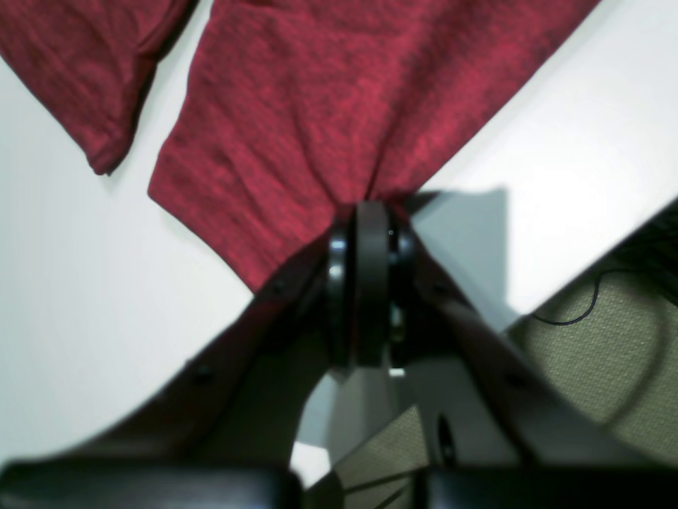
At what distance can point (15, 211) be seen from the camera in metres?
0.238

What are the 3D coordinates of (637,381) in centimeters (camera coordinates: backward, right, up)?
(-71.9, 60.1, -25.6)

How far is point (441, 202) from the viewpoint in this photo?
143 mm

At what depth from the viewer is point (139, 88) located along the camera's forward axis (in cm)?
19.1

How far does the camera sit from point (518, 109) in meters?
0.129

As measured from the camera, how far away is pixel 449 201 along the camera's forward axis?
0.142 metres

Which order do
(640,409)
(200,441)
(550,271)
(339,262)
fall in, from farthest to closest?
(640,409) → (550,271) → (339,262) → (200,441)

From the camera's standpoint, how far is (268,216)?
167 millimetres

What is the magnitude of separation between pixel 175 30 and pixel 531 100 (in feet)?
0.510

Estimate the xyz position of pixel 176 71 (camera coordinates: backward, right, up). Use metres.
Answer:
(-0.181, -0.074, 0.083)

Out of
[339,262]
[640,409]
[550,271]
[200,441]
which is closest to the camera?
[200,441]

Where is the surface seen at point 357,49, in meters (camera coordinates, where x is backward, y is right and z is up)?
(-0.143, 0.007, 0.076)

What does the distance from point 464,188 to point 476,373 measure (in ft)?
0.304

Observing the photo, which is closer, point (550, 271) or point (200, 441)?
point (200, 441)

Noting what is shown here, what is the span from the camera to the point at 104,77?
197 mm

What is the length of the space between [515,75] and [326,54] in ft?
0.229

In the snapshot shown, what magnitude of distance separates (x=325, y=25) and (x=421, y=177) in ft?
0.224

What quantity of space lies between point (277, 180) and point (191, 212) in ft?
0.154

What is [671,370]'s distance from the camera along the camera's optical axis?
692 millimetres

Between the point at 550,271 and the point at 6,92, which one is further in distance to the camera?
the point at 6,92

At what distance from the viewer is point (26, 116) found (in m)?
0.222

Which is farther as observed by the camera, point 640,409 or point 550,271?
point 640,409
